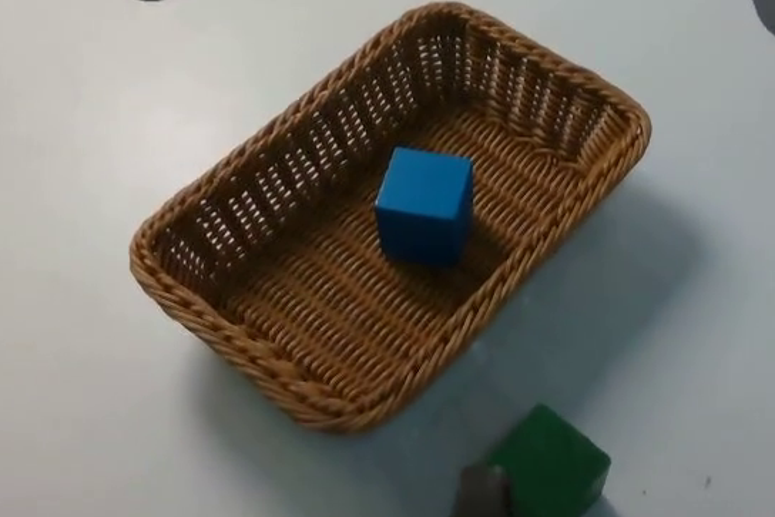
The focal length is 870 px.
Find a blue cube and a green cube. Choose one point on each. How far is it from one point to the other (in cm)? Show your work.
Blue cube: at (422, 204), depth ≈ 52.4 cm
Green cube: at (550, 473), depth ≈ 44.6 cm
Offset in the image plane ≈ 16.2 cm
Depth offset = 52.4 - 44.6 = 7.8 cm
Straight-line distance = √(offset in the image plane² + depth offset²) = √(16.2² + 7.8²) = 18.0 cm
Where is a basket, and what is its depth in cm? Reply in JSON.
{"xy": [349, 406], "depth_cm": 44.6}
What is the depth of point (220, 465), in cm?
50.6
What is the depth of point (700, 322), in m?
0.55
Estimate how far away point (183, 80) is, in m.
0.68
